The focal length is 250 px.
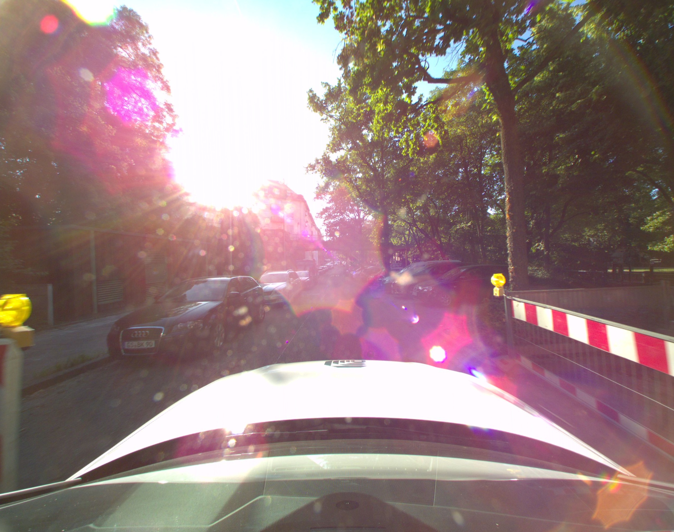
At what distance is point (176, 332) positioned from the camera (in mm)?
4237

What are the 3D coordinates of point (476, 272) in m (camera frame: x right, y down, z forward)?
(5.13, 0.31, 9.58)

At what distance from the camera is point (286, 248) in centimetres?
4182

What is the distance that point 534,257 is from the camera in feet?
59.9

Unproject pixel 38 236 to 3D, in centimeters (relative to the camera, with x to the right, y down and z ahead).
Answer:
(-914, -84, 761)

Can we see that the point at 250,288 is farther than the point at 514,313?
Yes

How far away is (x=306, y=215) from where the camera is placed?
219 feet

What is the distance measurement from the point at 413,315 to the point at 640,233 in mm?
57029

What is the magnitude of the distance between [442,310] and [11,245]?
38.6ft

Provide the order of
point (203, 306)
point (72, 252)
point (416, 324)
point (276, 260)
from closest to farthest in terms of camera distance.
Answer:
point (203, 306) → point (416, 324) → point (72, 252) → point (276, 260)

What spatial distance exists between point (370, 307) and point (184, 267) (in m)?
9.95

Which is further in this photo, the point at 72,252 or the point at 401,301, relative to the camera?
the point at 401,301

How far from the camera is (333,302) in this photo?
1113 cm

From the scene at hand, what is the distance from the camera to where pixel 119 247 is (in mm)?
9177

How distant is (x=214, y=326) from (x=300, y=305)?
19.1 feet

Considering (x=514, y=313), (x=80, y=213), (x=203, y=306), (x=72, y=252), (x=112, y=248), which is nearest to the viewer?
(x=514, y=313)

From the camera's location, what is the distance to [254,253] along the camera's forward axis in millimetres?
20111

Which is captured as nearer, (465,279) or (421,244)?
(465,279)

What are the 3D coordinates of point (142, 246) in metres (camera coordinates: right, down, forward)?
(-8.13, -0.73, 10.29)

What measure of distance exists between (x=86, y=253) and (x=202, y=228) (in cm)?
1061

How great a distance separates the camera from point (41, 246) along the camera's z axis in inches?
297

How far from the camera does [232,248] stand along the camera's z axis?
19912 mm

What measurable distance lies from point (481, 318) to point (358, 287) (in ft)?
50.9
